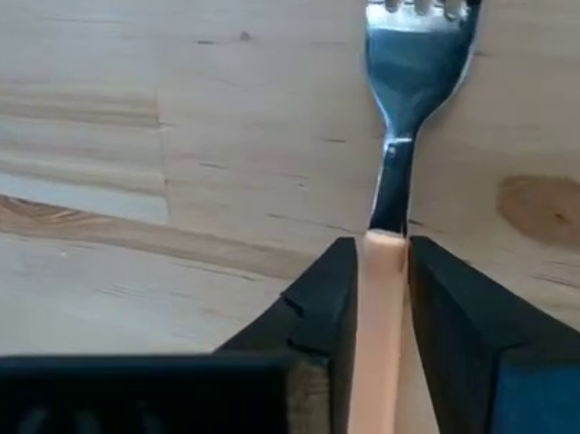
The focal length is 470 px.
How deep is the fork seen at column 419, row 46 relative to the fingertips, in the gripper's pointing direction? Tell me briefly. -> 1.0 cm more.
How far laterally do the gripper fingers have to travel to be aligned with the fork seen at column 419, row 46? Tell me briefly. -> Probably 0.6 cm to the right.
